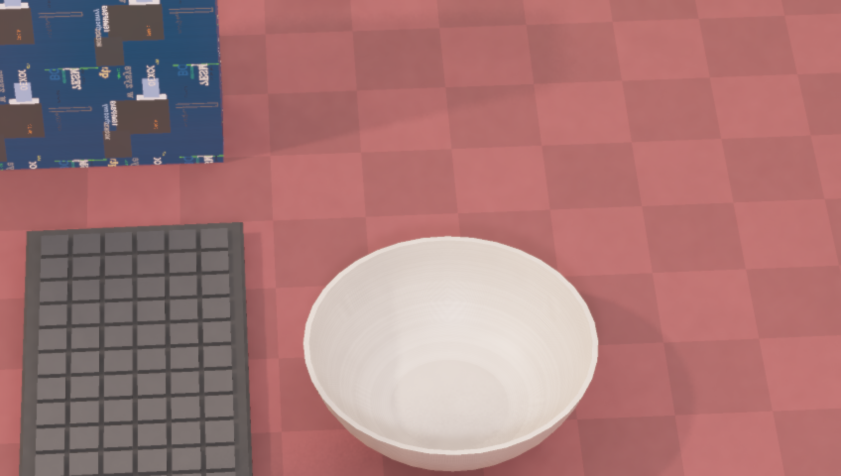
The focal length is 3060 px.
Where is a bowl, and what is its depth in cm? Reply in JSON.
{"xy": [450, 351], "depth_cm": 178.3}
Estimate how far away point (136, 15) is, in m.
1.807
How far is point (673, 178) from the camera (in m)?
1.892
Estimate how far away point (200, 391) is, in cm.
174.8
